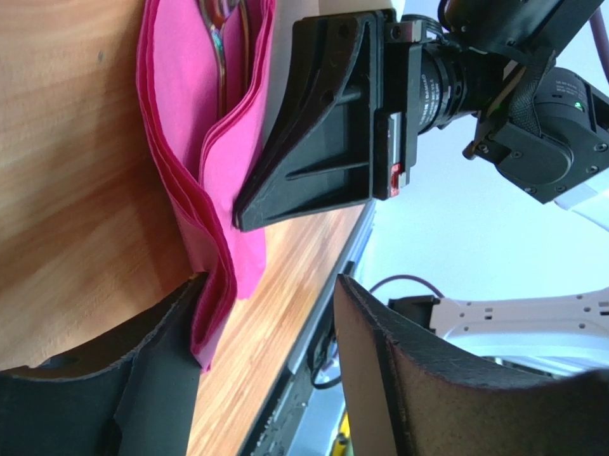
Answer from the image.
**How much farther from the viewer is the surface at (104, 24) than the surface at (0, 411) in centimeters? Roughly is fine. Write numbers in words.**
nine centimetres

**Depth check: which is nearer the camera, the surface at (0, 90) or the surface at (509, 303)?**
the surface at (0, 90)

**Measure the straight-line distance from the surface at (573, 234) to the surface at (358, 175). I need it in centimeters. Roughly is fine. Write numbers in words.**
sixty-six centimetres

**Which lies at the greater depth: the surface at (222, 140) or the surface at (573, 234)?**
the surface at (573, 234)

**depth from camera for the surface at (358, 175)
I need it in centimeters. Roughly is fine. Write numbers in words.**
twenty-four centimetres

